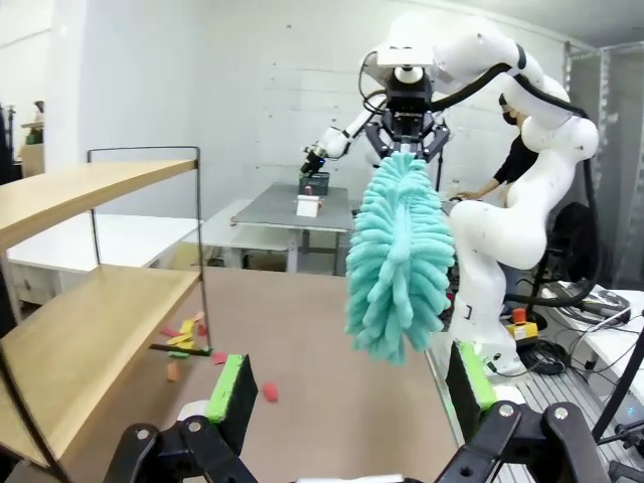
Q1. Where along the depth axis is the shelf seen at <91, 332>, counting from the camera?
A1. Around 36.8 cm.

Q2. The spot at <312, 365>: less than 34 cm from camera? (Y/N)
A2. N.

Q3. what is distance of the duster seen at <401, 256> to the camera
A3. Around 19.9 cm.

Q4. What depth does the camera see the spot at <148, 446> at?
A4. Around 8.3 cm.

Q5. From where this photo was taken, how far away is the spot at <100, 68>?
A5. Around 154.8 cm.

